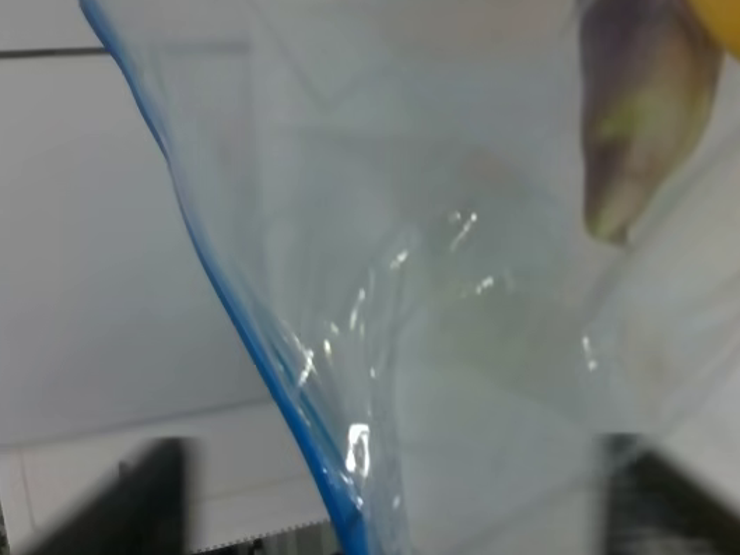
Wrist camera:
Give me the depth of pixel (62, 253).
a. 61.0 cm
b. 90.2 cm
a.
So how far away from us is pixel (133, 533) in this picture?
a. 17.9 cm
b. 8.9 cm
b.
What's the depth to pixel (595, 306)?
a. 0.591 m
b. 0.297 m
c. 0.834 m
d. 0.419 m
b.
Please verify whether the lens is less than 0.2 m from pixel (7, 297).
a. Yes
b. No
b.
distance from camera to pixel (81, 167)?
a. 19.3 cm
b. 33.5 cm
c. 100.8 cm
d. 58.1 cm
d.
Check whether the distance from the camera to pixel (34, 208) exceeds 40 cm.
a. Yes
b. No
a.
